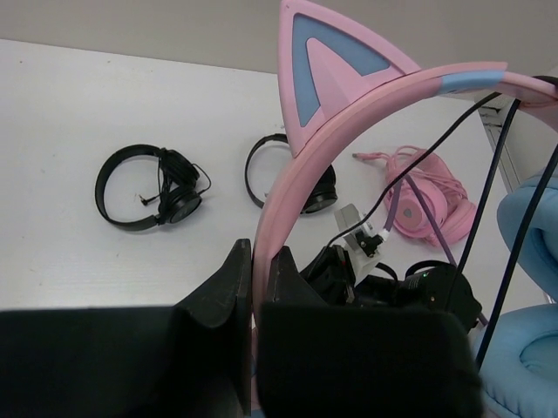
Prompt: camera to pixel (336, 30) longer than camera to pixel (399, 122)? Write 1 for yes and 0 for no.
Response: 0

Prompt: Say whether pixel (533, 262) is located less than 9.2cm from the camera that shot this. Write 1 for yes and 0 for no.
Response: 0

Prompt: Which is the closer of the two, pixel (336, 77) or pixel (129, 34)?
Response: pixel (336, 77)

Prompt: what is distance of pixel (534, 58) to the camera
[cm]
Response: 74.6cm

Prompt: Quick sanity check: pixel (198, 25) more than 30cm out from the camera? Write 1 for yes and 0 for no.
Response: 1

